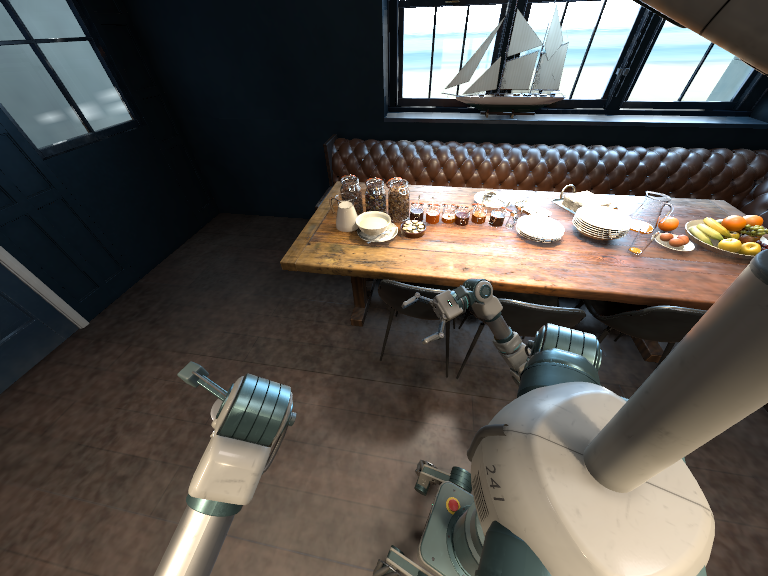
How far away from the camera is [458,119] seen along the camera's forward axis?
226.3 centimetres

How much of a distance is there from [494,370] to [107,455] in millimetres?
2155

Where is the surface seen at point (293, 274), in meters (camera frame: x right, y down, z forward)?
(-0.792, -0.118, 2.464)

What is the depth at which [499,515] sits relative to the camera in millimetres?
352

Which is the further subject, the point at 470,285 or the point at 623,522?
the point at 470,285

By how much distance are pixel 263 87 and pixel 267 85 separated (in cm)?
4.3

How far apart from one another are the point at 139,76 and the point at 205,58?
0.569 meters

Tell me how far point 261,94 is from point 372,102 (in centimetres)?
96.0

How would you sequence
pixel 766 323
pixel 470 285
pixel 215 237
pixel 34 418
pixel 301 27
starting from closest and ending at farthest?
1. pixel 766 323
2. pixel 470 285
3. pixel 34 418
4. pixel 301 27
5. pixel 215 237

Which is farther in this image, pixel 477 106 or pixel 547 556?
pixel 477 106

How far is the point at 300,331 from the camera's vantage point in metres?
2.004

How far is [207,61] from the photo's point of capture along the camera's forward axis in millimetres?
2291

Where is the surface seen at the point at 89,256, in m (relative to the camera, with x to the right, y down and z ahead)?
(-2.180, -0.233, 2.084)

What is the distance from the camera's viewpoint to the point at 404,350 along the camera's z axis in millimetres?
1868

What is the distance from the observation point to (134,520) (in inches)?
49.29

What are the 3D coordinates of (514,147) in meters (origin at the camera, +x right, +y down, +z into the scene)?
(1.038, -1.117, 2.239)

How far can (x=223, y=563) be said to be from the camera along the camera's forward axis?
1.145 metres

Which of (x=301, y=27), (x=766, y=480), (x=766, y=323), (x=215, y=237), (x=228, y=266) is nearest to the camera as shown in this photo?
(x=766, y=323)

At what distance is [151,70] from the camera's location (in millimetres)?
2375

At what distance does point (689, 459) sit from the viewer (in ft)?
4.512

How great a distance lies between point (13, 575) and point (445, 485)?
177.5 cm

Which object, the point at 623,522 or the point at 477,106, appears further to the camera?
the point at 477,106

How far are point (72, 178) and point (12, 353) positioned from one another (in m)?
1.179
